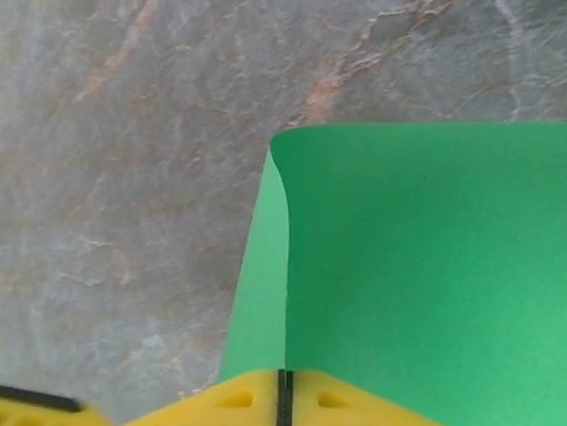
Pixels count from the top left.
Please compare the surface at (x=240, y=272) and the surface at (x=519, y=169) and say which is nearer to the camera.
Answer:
the surface at (x=519, y=169)
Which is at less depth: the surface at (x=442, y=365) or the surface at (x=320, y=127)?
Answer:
the surface at (x=442, y=365)
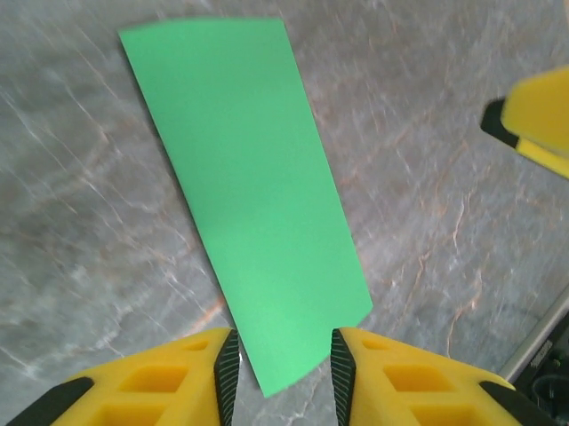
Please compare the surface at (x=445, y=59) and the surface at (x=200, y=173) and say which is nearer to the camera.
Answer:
the surface at (x=200, y=173)
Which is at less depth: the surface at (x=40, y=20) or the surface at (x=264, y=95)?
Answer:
the surface at (x=40, y=20)
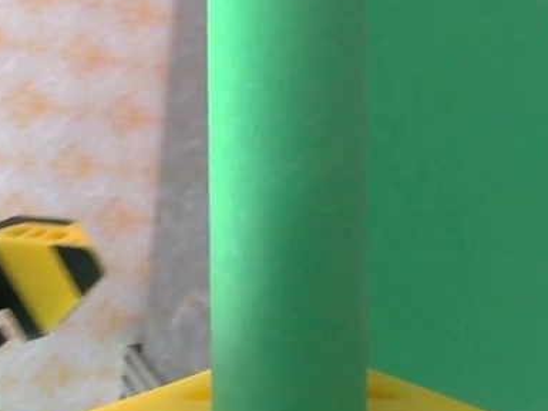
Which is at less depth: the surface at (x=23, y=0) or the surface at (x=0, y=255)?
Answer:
the surface at (x=0, y=255)
